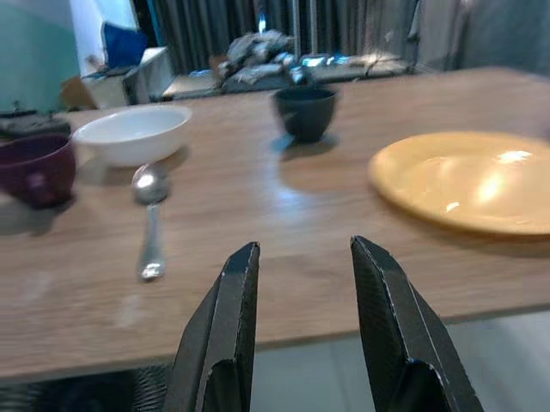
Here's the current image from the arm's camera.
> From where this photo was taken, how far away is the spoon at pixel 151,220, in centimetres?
It's 34.6 centimetres away.
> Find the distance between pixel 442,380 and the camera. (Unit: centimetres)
6.1 centimetres.
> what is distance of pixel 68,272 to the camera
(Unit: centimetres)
Pixel 68,272 sits about 29.0 centimetres away.
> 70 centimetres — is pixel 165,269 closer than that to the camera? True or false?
true
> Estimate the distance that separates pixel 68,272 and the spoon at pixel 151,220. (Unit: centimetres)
Close to 8.6 centimetres.
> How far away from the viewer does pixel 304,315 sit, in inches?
The camera is 8.9 inches from pixel 304,315.
